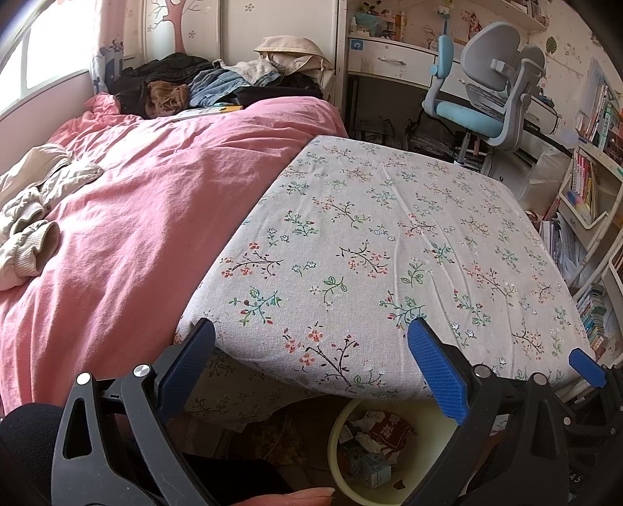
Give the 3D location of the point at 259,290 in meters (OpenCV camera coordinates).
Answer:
(-0.044, 0.032, 0.206)

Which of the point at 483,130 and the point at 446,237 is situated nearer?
the point at 446,237

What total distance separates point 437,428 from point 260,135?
0.640m

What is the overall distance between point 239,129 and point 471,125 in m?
0.764

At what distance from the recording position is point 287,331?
0.584 feet

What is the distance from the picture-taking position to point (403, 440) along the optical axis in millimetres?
353

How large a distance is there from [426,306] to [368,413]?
1.197 feet

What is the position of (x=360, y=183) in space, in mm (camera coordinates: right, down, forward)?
(81, -112, 366)

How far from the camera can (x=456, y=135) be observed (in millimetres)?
1291

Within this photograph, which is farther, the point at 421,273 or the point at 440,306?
the point at 421,273

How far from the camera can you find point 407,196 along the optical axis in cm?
34.6

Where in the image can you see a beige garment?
(31, 210)

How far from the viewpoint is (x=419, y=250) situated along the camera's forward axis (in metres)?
0.259

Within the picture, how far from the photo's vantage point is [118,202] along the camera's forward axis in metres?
0.249

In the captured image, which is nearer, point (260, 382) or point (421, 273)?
point (421, 273)

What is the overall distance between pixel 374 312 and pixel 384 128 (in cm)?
152.0

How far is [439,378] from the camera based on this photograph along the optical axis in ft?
0.243

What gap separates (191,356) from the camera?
0.081 metres
